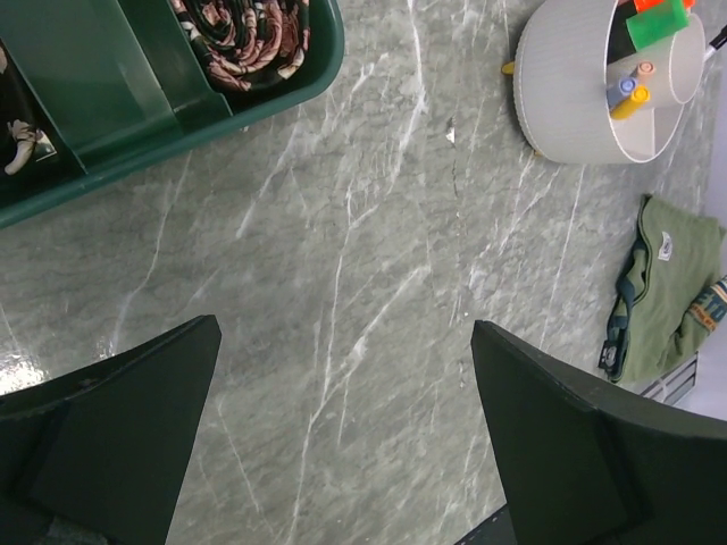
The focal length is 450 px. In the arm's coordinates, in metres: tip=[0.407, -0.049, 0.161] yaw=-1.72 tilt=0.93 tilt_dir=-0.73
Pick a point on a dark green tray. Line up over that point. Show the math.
Dark green tray: pixel (24, 198)
Spot straight below the gripper: (209, 273)
Offset right in the image ~ -0.085 m
Offset up in the image ~ 0.042 m
Image right, in the arm's axes = (cos(yaw), sin(yaw)) = (cos(-1.72), sin(-1.72)) = (-0.149, -0.989)
Image up, in the arm's axes = (-sin(yaw), cos(yaw)) = (0.989, -0.149)
Move = offset right * image right + offset up * image up = -0.085 * (-0.149, -0.989) + 0.042 * (0.989, -0.149) = (0.054, 0.078) m
Target = tip + move = (0.407, -0.049) + (0.054, 0.078) = (0.461, 0.029) m
Distance to move = sqrt(0.054**2 + 0.078**2) = 0.095 m
Lined up before moving (within 0.02 m)? 0.095 >= 0.02, so no
